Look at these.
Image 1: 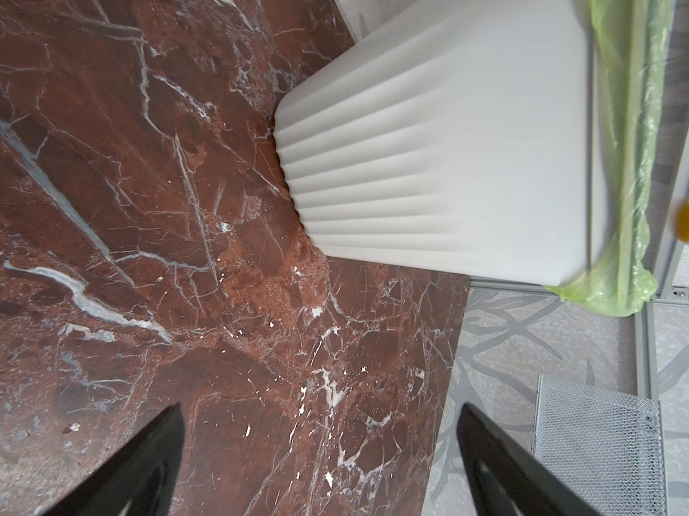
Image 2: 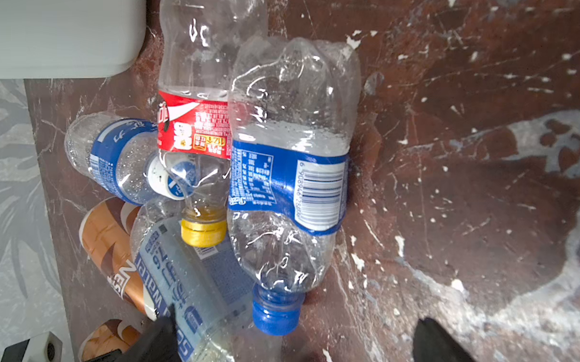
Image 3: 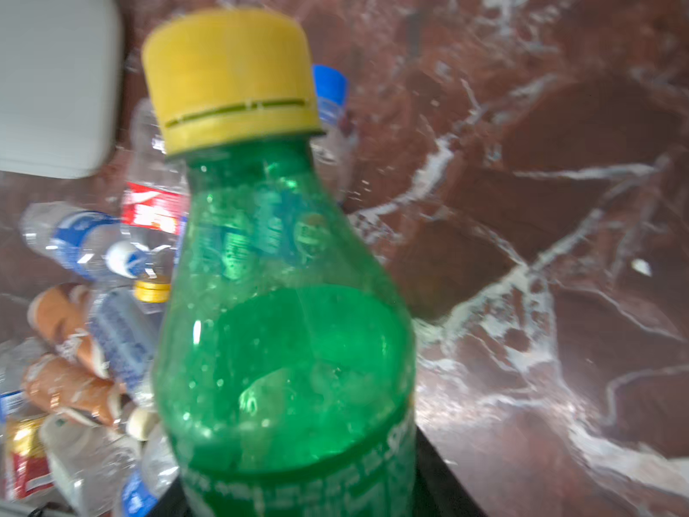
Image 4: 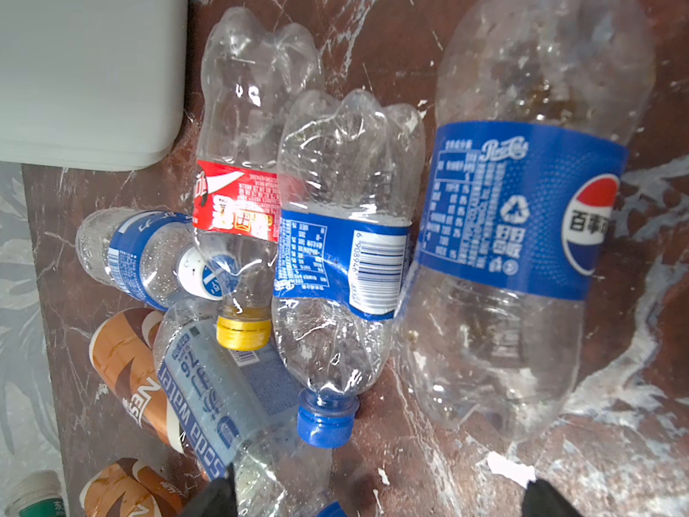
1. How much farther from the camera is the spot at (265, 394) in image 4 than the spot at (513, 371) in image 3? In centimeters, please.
3.1 centimetres.
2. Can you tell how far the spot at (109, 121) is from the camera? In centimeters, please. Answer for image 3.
About 29.7 centimetres.
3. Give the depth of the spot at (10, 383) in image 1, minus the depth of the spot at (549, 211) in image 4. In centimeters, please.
8.0 centimetres.
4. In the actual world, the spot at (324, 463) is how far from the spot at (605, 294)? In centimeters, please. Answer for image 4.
About 15.9 centimetres.
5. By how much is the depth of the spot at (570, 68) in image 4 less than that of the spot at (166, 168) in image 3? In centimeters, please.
11.7 centimetres.
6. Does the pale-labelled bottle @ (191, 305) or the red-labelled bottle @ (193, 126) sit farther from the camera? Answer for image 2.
The pale-labelled bottle.
